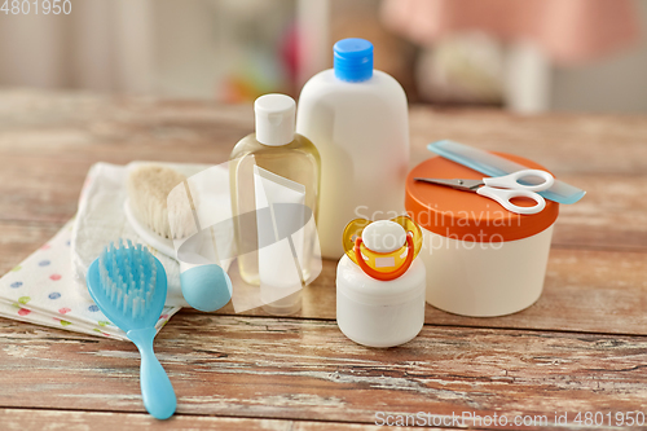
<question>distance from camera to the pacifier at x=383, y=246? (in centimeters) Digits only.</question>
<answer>61.2</answer>
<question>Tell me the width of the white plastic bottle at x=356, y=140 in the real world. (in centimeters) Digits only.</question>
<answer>7.9</answer>
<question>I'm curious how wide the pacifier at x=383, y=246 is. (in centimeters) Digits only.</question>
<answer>4.9</answer>
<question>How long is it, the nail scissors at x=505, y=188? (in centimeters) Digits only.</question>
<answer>9.2</answer>
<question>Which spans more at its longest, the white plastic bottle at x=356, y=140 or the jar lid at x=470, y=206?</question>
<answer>white plastic bottle</answer>
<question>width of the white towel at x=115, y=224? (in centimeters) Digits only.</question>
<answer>12.2</answer>
